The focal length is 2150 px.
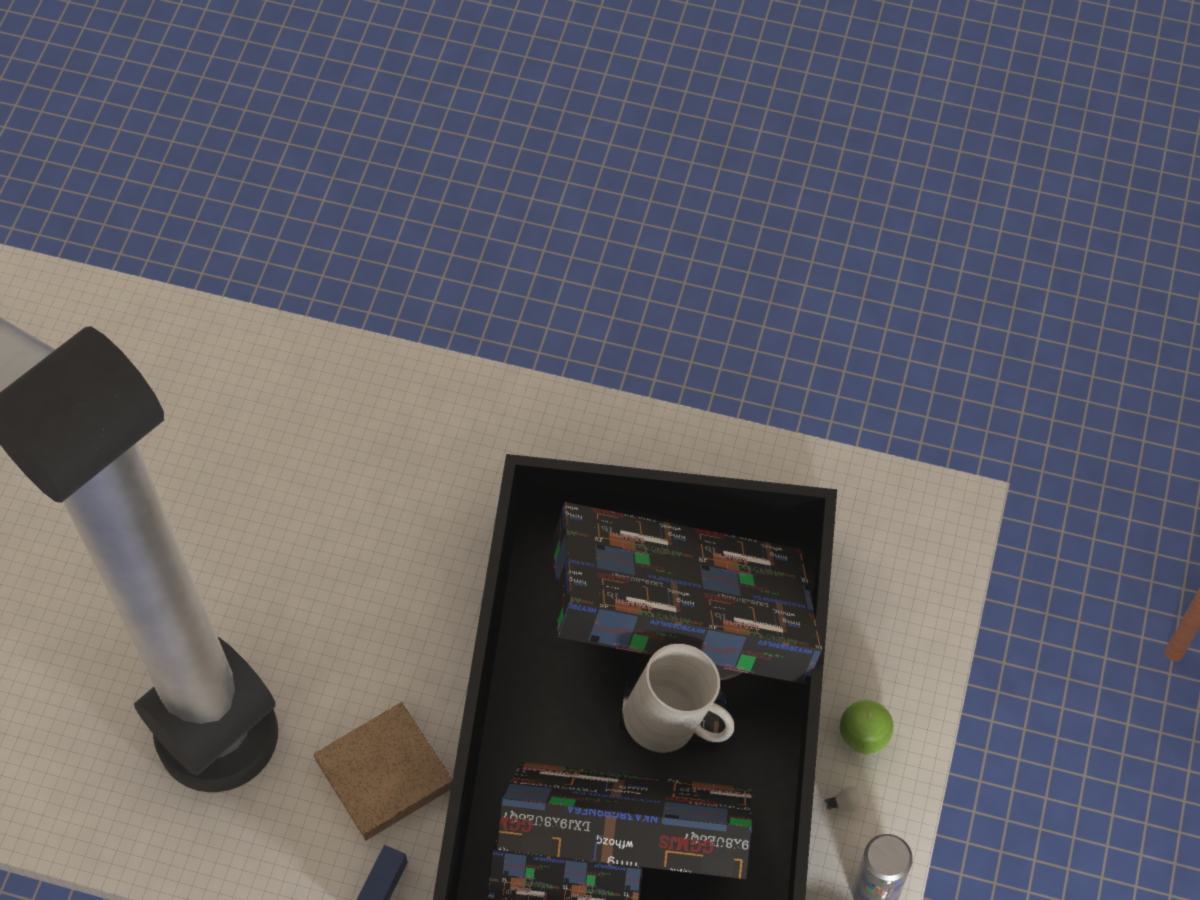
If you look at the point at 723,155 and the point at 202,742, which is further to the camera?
the point at 723,155

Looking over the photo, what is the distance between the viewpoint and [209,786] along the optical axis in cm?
249.4

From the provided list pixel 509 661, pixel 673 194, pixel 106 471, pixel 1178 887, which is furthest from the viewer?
pixel 673 194

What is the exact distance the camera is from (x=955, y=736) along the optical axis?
2549 mm

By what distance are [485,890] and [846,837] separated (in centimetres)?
42.0

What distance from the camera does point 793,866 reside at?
7.869 ft

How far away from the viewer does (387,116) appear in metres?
3.769

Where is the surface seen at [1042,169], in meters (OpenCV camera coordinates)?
(0.762, -0.483, 3.712)

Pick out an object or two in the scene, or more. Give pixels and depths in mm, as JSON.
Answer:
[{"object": "mug", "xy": [679, 690], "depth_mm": 2494}, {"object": "box", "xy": [684, 592], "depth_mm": 2465}]

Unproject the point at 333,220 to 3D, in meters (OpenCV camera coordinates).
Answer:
(-0.453, -0.390, 3.661)

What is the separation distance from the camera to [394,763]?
2507 mm

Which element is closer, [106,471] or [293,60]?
[106,471]

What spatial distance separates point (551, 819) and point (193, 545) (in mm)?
644

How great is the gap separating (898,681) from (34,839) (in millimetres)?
1030

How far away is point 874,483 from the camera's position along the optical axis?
8.905 feet

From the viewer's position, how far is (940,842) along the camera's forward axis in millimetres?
3124

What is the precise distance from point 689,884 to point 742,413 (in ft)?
3.825

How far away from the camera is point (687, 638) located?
95.60 inches
